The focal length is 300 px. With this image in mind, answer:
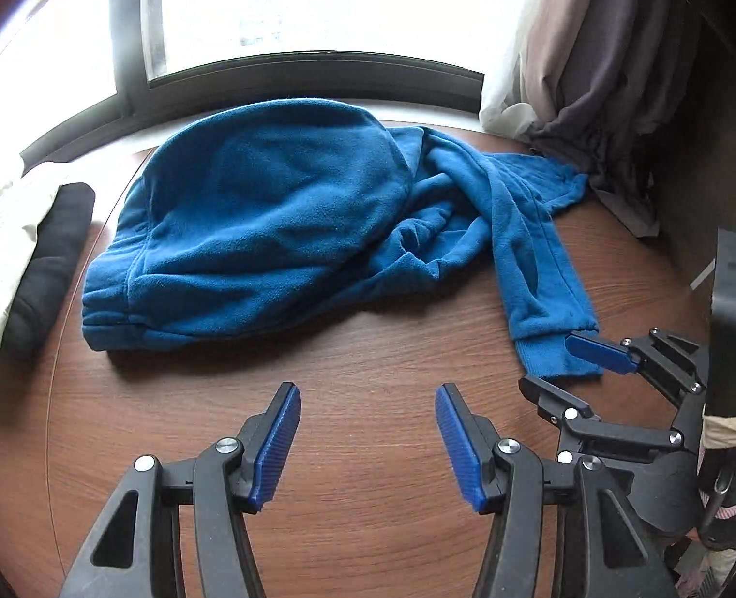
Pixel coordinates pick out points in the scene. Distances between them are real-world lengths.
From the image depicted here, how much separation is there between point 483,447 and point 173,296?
0.16 m

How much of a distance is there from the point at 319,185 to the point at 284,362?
112 mm

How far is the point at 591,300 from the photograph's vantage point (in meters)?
0.23

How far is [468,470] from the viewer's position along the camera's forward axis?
0.07 metres

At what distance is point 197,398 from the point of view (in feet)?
0.48

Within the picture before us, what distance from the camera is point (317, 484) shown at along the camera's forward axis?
130 millimetres

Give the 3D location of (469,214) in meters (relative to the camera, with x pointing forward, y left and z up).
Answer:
(0.262, -0.095, 0.081)

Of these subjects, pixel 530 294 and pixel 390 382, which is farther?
pixel 530 294

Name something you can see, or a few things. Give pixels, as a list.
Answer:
- bright window (322, 23)

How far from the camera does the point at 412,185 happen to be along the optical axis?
0.23 meters

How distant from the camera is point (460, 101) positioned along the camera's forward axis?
502 mm

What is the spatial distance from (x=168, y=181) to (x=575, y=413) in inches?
10.74

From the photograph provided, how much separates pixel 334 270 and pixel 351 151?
0.09 m

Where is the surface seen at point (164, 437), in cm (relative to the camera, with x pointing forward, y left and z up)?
(12.8, 11.8, -7.8)

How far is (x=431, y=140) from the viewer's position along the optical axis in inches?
10.92

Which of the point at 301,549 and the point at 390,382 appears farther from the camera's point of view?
the point at 390,382

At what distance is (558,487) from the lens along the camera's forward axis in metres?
0.06

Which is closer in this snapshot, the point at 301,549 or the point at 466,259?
the point at 301,549
